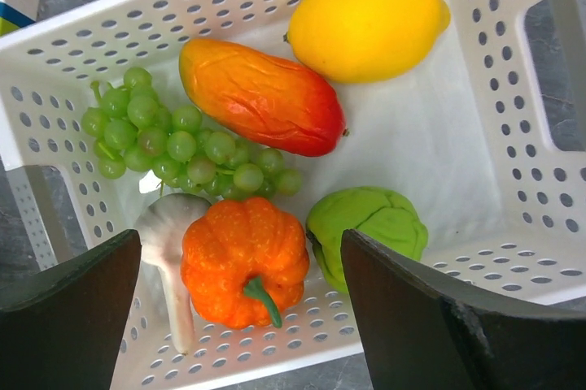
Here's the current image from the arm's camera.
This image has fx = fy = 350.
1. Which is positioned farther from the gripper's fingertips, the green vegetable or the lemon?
The lemon.
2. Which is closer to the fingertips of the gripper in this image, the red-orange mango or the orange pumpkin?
The orange pumpkin.
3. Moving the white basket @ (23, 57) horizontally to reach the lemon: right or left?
Right.
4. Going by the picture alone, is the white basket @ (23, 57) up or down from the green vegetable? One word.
Up.
